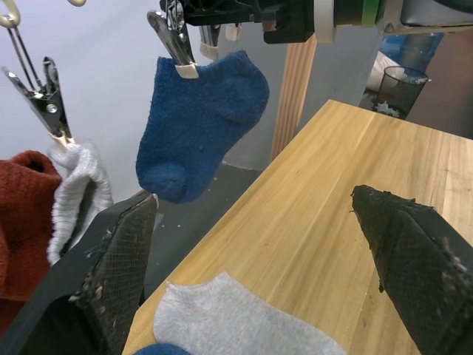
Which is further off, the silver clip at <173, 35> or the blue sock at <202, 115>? blue sock
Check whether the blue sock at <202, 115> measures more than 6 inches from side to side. no
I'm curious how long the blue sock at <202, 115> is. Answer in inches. 5.2
